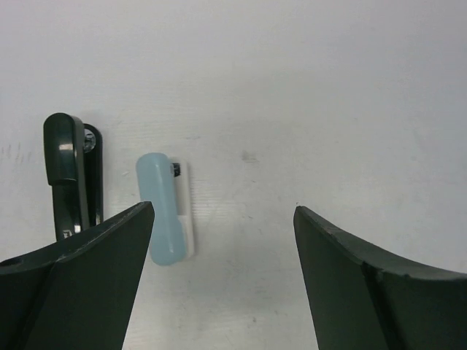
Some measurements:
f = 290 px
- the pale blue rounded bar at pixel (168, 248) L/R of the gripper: left
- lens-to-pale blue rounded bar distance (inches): 10.6
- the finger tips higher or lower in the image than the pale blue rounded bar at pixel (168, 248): higher
